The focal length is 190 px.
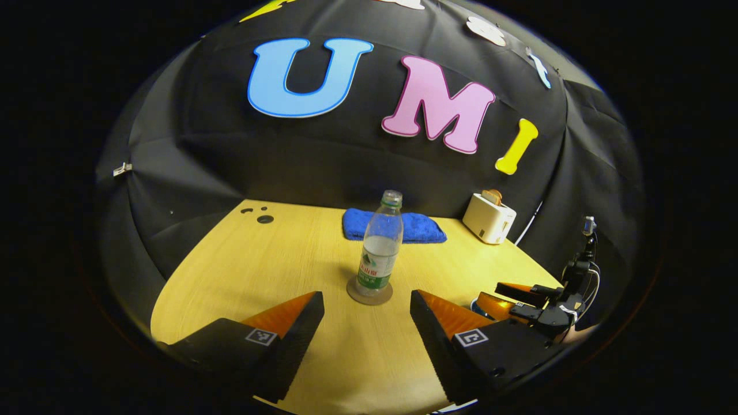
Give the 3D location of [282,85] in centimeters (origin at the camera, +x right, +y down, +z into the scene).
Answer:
(-22.7, -37.8, 33.7)

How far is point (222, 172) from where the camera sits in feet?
1.512

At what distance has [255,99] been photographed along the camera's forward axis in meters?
0.341

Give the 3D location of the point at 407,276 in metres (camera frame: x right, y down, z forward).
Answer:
(0.089, 0.172, 0.395)

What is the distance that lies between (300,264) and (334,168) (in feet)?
1.096

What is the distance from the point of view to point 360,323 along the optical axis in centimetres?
26.5

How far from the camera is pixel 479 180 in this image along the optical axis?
62.8 cm

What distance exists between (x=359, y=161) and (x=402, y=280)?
1.299 feet

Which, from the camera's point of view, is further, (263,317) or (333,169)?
(333,169)

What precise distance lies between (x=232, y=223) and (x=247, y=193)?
0.469 feet

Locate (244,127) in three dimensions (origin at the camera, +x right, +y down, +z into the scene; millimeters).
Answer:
(-365, -279, 396)

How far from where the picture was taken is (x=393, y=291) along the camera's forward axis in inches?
13.75

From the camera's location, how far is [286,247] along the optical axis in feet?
1.376

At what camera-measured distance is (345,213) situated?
0.606 metres

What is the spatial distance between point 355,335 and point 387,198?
259 millimetres

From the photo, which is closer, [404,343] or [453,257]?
[404,343]

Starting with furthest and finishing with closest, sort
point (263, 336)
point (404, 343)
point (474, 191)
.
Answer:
point (474, 191) → point (404, 343) → point (263, 336)

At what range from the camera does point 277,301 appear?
26.9 cm

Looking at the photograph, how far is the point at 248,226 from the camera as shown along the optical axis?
0.459m

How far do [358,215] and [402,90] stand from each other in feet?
1.518

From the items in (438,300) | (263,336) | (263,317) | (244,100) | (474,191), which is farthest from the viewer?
(474,191)

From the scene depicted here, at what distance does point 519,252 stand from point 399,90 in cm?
80.1

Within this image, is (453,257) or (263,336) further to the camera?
(453,257)
